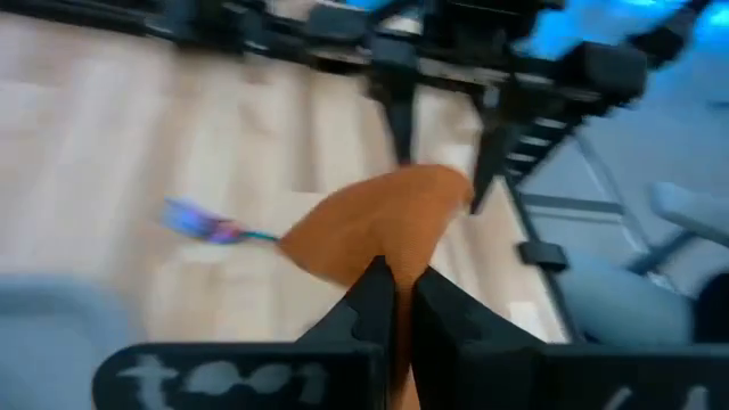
Given point (107,132) and point (701,365), return the one farther from the camera.
[A] point (107,132) [B] point (701,365)
A
Assess if point (432,186) is at a larger distance from the camera than point (515,306).
[A] Yes [B] No
B
what is distance between point (701,365) and point (432,186)
[A] 8.1 centimeters [B] 4.5 centimeters [C] 2.5 centimeters [D] 14.7 centimeters
A
Say the depth of point (555,328).
[A] 65.3 centimeters [B] 36.2 centimeters
B
Report the depth value at point (516,173).
[A] 13.7 centimeters [B] 43.0 centimeters [C] 76.0 centimeters [D] 24.3 centimeters
C
Measure point (515,306) to point (516,173), straight line.
[A] 14.6 centimeters [B] 21.4 centimeters [C] 31.4 centimeters [D] 46.0 centimeters
D
